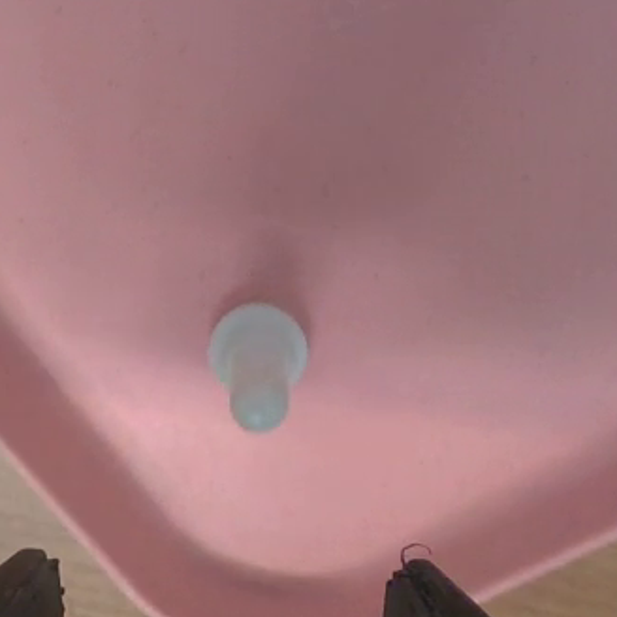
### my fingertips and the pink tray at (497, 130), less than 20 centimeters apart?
yep

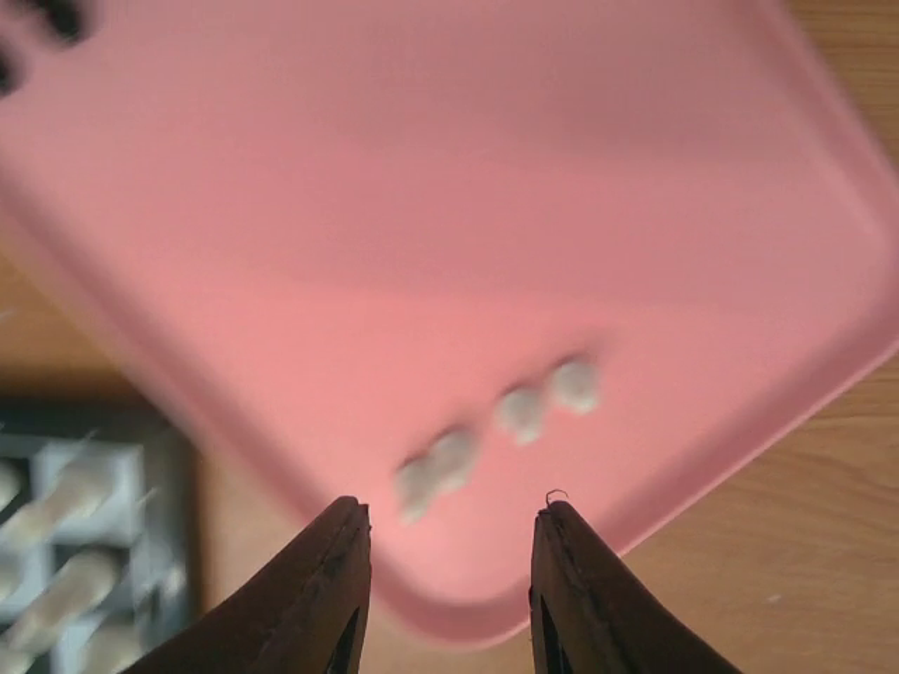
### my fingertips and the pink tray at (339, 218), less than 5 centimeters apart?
nope

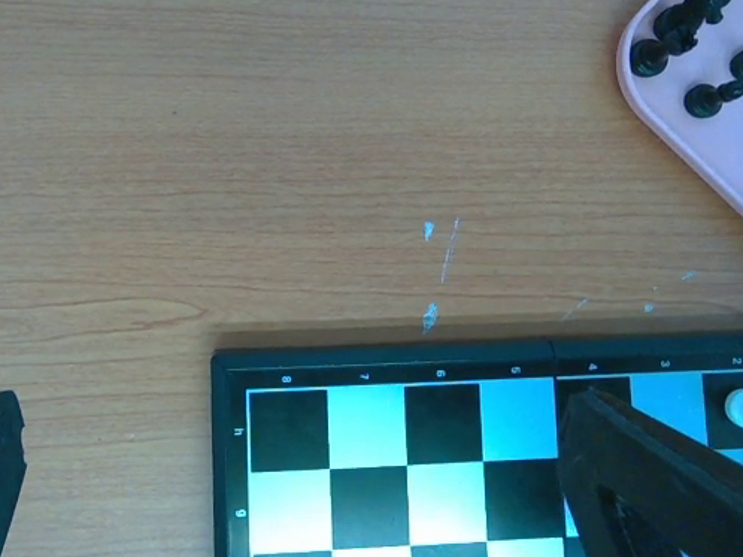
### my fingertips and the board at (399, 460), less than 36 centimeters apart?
yep

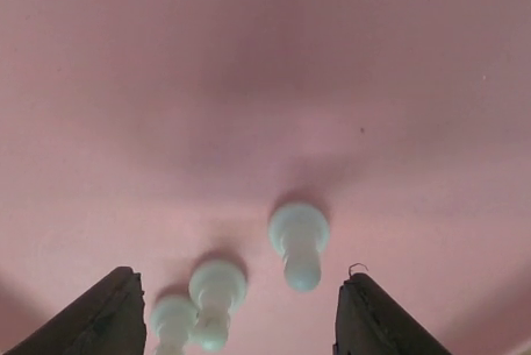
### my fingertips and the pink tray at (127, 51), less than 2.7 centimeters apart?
nope

